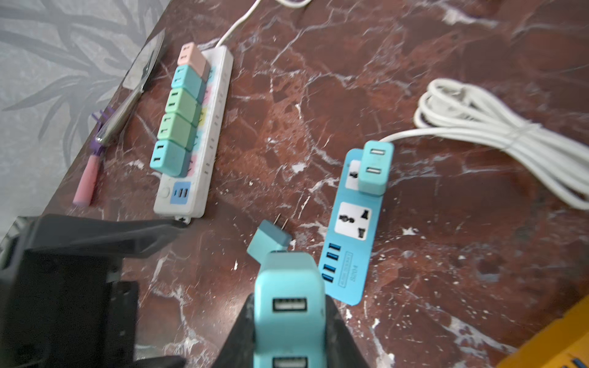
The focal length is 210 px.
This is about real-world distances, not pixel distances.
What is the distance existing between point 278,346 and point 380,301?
0.671 ft

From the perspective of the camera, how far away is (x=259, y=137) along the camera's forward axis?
343mm

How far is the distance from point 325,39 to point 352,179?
0.837ft

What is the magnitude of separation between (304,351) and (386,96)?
0.312 meters

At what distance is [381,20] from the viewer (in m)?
0.331

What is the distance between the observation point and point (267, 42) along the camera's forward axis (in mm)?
402

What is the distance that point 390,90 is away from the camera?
0.962 ft

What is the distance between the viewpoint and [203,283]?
0.988 feet

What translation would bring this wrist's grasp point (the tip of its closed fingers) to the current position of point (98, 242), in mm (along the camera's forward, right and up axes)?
(27, -112, 19)

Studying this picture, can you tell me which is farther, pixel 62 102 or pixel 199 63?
pixel 62 102

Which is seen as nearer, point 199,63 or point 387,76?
point 387,76

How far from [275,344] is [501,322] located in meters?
0.251

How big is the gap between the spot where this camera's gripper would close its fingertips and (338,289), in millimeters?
141

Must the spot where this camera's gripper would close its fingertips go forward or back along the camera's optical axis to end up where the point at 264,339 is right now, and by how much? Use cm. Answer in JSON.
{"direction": "back", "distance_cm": 2.6}

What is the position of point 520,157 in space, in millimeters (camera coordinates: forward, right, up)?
(207, 233, 27)

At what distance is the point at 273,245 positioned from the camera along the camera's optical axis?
0.256m

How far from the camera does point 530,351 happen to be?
17.6cm

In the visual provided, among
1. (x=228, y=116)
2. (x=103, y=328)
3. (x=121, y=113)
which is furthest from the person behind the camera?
(x=121, y=113)

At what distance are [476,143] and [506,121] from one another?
0.029 metres

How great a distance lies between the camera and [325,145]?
302mm

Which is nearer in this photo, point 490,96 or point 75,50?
point 490,96

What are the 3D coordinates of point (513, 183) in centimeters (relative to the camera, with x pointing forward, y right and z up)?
(22.0, 24.0, 0.2)

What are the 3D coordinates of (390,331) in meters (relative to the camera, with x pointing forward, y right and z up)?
(0.218, 0.109, -0.143)

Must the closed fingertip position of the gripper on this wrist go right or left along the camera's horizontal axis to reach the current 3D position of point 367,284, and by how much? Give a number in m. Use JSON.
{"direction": "right", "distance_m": 0.091}

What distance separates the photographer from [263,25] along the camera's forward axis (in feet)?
1.376

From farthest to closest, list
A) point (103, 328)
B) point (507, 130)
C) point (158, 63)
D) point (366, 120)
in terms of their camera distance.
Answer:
point (158, 63)
point (366, 120)
point (507, 130)
point (103, 328)

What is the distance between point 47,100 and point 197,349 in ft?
2.106
